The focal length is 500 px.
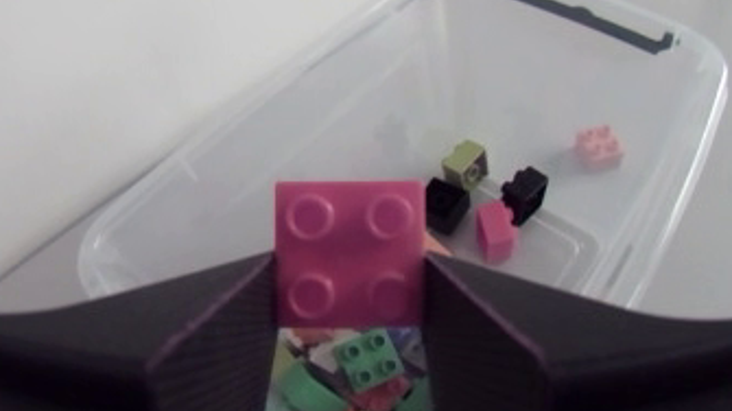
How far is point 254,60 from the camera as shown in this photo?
1.564ft

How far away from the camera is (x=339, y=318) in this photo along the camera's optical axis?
102 millimetres

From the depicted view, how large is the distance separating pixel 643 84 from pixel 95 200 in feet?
1.588

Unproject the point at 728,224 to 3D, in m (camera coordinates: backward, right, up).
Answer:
(-0.325, 0.294, -0.027)

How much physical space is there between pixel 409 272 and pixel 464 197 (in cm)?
26.6

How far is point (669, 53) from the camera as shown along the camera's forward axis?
0.725ft

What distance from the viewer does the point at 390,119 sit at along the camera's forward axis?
307mm

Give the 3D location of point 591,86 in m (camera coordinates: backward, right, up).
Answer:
(-0.278, 0.140, 0.070)

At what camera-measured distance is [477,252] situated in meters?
0.357

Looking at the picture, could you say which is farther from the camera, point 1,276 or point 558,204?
point 1,276

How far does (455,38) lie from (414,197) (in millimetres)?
241

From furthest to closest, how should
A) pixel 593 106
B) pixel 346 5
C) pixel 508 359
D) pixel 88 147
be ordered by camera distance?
1. pixel 346 5
2. pixel 88 147
3. pixel 593 106
4. pixel 508 359

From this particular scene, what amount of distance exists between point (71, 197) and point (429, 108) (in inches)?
13.98

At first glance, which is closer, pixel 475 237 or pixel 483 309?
pixel 483 309

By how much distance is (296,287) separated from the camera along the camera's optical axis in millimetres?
100

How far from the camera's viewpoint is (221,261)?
250 mm

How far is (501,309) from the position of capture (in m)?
0.068

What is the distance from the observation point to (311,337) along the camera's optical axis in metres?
0.297

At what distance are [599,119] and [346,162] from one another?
0.538 ft

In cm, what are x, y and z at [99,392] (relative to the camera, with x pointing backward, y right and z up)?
(-4.2, -2.6, -2.0)

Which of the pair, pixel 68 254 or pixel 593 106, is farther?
pixel 68 254

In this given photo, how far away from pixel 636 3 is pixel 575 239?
13.21 inches

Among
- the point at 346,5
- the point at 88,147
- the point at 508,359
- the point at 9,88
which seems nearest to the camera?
the point at 508,359
